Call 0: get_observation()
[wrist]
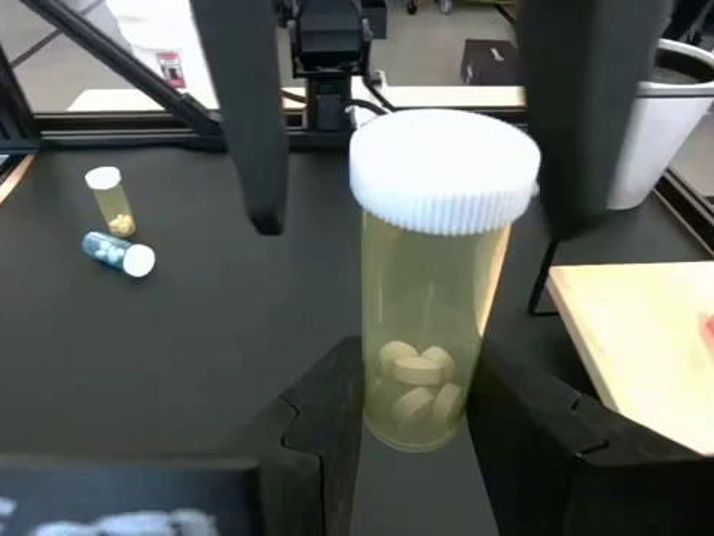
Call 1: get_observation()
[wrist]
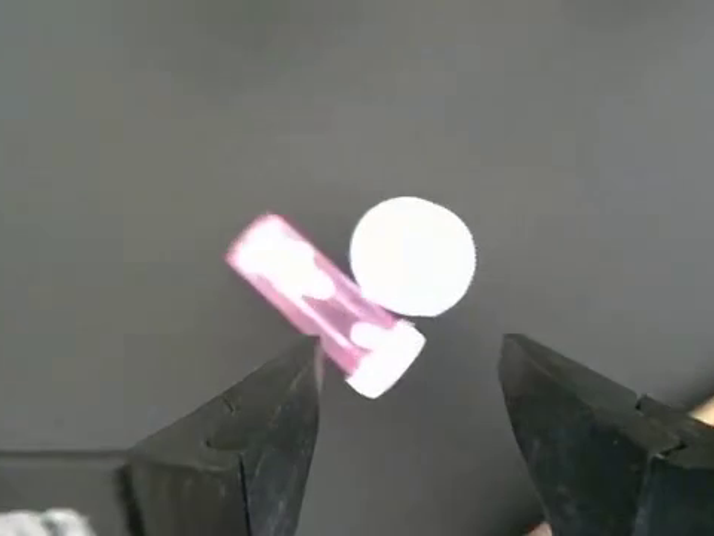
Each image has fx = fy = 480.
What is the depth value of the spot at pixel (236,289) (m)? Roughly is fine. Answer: Looks like 0.17 m.
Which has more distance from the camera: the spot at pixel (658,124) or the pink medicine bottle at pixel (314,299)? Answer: That would be the spot at pixel (658,124).
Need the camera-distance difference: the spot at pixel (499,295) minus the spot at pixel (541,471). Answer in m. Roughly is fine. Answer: 0.09 m behind.
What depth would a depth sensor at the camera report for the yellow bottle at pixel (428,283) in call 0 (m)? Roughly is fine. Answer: 0.08 m or so.
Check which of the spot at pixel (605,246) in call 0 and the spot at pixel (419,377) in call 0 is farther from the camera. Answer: The spot at pixel (605,246) in call 0, it's more distant.
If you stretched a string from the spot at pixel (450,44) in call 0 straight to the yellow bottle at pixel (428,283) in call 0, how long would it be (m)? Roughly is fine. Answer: Close to 3.69 m.
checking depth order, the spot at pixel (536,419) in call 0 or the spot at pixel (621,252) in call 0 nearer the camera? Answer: The spot at pixel (536,419) in call 0, I think.
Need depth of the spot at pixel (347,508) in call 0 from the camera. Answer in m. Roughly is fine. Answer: Its depth is about 0.08 m.
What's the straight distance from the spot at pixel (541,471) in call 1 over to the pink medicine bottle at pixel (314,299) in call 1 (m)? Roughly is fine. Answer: That's roughly 0.09 m.
